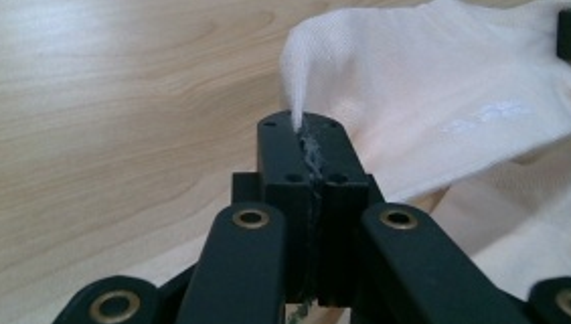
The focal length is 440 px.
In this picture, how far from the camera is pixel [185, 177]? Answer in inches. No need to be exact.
Roughly 7 inches from the viewpoint.

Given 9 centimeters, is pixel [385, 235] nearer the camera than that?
Yes.

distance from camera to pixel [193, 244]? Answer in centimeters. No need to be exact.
It's about 16 centimeters away.

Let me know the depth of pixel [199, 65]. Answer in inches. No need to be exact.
Approximately 9 inches.

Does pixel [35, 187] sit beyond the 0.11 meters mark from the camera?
Yes.

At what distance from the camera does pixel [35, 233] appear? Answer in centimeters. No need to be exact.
15 centimeters or so.

